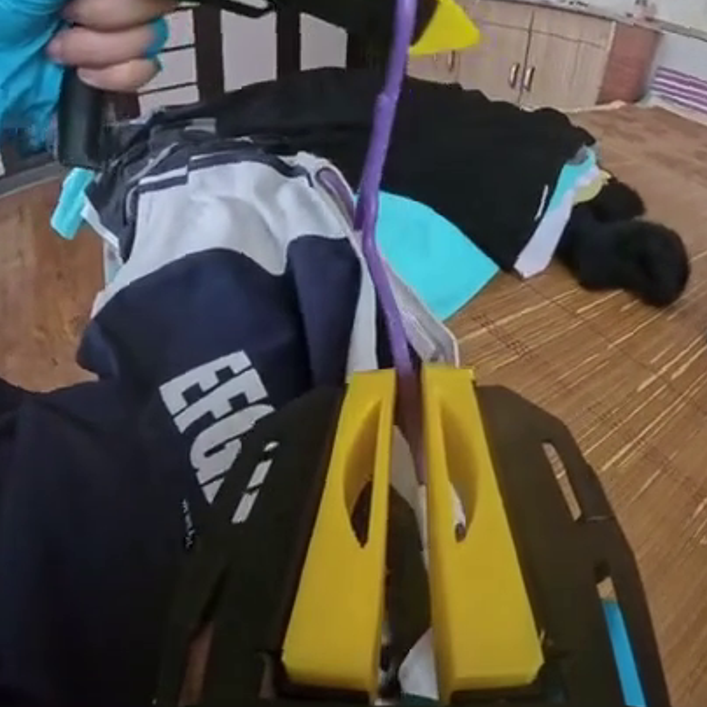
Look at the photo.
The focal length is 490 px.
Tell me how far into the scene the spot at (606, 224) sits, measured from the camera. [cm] ~62.3 cm
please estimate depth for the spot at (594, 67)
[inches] ~71.9 in
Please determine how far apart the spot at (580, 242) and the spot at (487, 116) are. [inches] ~13.0 in
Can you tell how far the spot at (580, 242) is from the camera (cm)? ~63.1 cm
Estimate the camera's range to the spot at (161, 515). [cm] ~33.9 cm
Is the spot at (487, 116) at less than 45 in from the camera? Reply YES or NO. YES
